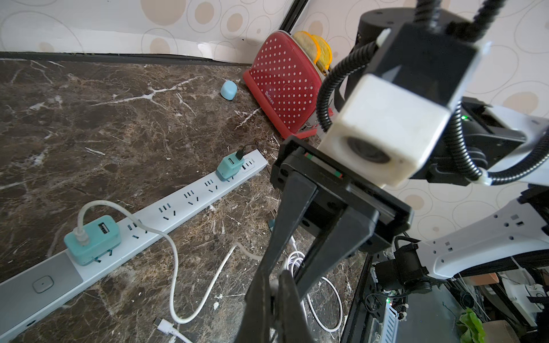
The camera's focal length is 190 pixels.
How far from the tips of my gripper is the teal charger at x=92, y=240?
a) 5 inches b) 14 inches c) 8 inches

c) 8 inches

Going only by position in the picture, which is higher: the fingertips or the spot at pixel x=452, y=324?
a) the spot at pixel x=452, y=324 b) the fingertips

b) the fingertips

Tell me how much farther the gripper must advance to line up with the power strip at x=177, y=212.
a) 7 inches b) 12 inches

a) 7 inches

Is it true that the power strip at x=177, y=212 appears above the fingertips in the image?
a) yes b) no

a) yes

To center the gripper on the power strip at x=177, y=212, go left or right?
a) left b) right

a) left

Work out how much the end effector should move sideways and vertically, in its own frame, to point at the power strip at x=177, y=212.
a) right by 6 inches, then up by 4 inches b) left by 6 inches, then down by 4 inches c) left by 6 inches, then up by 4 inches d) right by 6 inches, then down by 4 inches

b) left by 6 inches, then down by 4 inches

